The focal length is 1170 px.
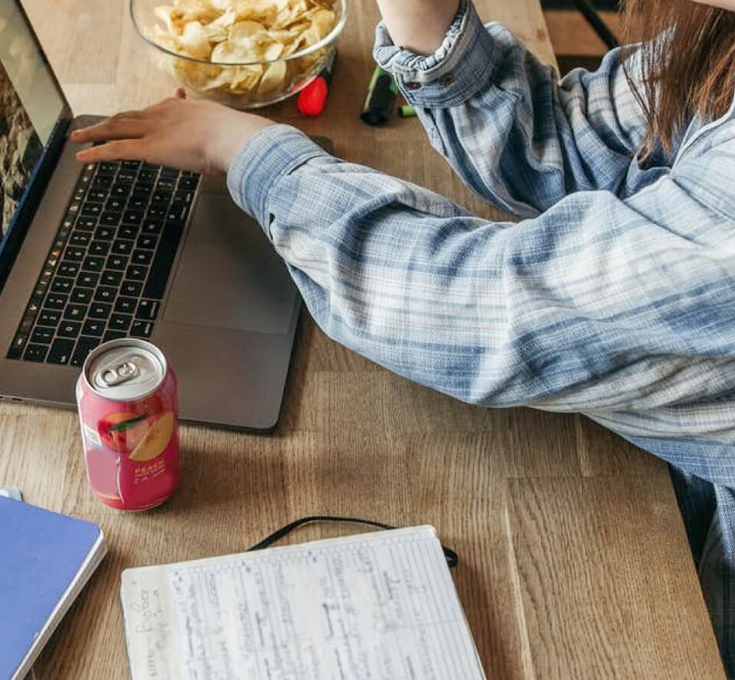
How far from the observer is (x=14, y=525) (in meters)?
0.82

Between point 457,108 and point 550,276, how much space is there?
1.07ft

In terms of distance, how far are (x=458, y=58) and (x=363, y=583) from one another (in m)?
0.53

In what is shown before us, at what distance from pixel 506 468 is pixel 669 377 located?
0.50ft

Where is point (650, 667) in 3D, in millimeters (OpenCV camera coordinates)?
(188, 218, 806)

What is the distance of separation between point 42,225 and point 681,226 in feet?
1.86

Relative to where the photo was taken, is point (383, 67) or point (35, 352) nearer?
point (35, 352)

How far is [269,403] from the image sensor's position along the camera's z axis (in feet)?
3.05

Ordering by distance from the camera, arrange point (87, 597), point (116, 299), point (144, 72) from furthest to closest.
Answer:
point (144, 72) → point (116, 299) → point (87, 597)

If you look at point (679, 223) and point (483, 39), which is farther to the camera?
point (483, 39)

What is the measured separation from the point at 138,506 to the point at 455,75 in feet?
1.69

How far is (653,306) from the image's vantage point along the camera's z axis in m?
0.80

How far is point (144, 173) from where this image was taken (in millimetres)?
1125

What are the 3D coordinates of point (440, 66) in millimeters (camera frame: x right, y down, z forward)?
(69, -258, 1100)

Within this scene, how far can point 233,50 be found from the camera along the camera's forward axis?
1.19 metres

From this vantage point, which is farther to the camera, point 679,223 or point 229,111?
point 229,111

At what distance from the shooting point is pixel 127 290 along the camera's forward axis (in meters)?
1.01

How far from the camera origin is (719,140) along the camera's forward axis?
34.0 inches

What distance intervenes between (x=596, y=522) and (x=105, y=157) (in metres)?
0.55

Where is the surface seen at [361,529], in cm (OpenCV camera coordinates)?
(-1, 14, 86)

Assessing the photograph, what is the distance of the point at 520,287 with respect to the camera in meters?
0.84

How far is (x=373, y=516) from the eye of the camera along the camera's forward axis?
87 centimetres

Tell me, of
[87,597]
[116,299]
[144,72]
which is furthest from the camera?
[144,72]
